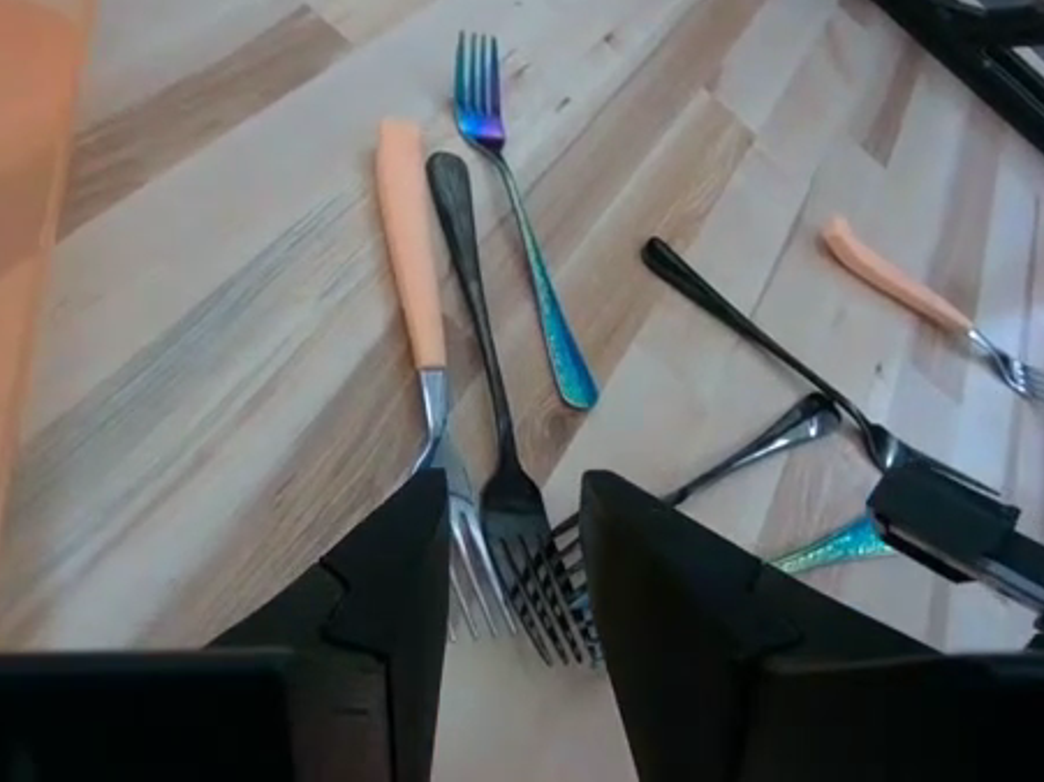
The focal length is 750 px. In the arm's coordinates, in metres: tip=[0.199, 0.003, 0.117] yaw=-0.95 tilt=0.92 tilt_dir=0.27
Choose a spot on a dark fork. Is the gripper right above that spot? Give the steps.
Dark fork: pixel (515, 514)
Where the gripper would land: (296, 634)
Error right in the picture ≈ 0.071 m
Error up in the picture ≈ 0.045 m
Picture right, in the arm's axes = (cos(yaw), sin(yaw)) = (cos(-0.95), sin(-0.95)) = (0.582, -0.813)
Picture up, in the arm's axes = (-sin(yaw), cos(yaw)) = (0.813, 0.582)
Move = error right · picture right + error up · picture up = 0.071 · (0.582, -0.813) + 0.045 · (0.813, 0.582) = (0.078, -0.032) m
Target = tip + move = (0.199, 0.003) + (0.078, -0.032) = (0.277, -0.029) m
Distance to move = √(0.078² + (-0.032)²) = 0.084 m
Lined up (within 0.02 m)? 0.084 ≥ 0.02, so no
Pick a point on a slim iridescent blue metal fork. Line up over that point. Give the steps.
Slim iridescent blue metal fork: pixel (478, 61)
Where the gripper would land: (296, 634)
Error right in the picture ≈ 0.057 m
Error up in the picture ≈ 0.257 m
Picture right, in the arm's axes = (cos(yaw), sin(yaw)) = (cos(-0.95), sin(-0.95)) = (0.582, -0.813)
Picture up, in the arm's axes = (-sin(yaw), cos(yaw)) = (0.813, 0.582)
Move = error right · picture right + error up · picture up = 0.057 · (0.582, -0.813) + 0.257 · (0.813, 0.582) = (0.242, 0.103) m
Target = tip + move = (0.199, 0.003) + (0.242, 0.103) = (0.441, 0.106) m
Distance to move = √(0.242² + 0.103²) = 0.263 m
Already lined up (within 0.02 m)? 0.263 ≥ 0.02, so no
